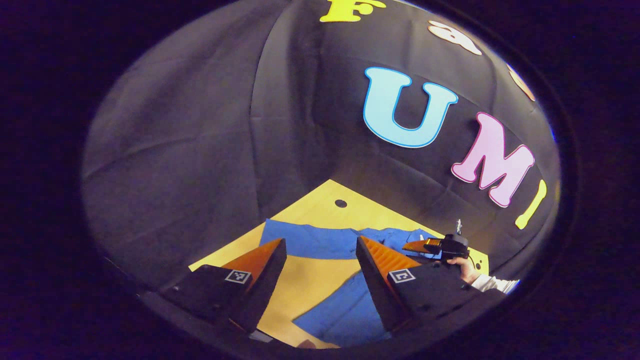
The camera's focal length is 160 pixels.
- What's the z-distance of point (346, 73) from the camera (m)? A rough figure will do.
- approx. 0.47 metres
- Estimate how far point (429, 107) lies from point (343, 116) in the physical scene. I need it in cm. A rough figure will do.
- approx. 34 centimetres
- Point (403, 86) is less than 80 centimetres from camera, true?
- yep
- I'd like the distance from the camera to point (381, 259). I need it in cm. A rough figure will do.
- approx. 10 centimetres
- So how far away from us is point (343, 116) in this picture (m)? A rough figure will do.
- approx. 0.58 metres
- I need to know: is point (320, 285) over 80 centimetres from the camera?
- nope
